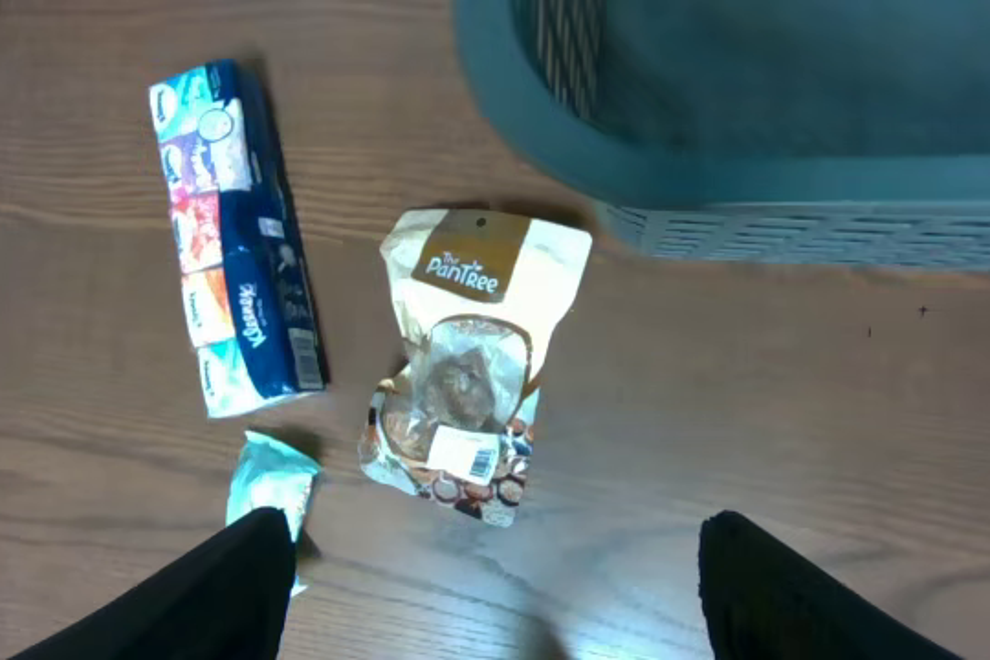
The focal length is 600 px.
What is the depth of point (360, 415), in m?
0.465
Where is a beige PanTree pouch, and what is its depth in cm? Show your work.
Position in the image: (483, 264)
Edge pixels: (417, 496), (495, 213)
Size in pixels = √((495 − 417)² + (496 − 213)²) = 294 px
Real size ≈ 21.0 cm
Distance from the camera = focal length × real size / size in pixels = 600 × 21.0 / 294 = 42.9 cm
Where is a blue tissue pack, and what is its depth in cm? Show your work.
Position in the image: (235, 222)
Edge pixels: (202, 67), (267, 404)
Size in pixels = √((267 − 202)² + (404 − 67)²) = 343 px
Real size ≈ 26.1 cm
Distance from the camera = focal length × real size / size in pixels = 600 × 26.1 / 343 = 45.7 cm
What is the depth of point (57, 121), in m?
0.535
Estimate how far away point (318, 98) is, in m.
0.497
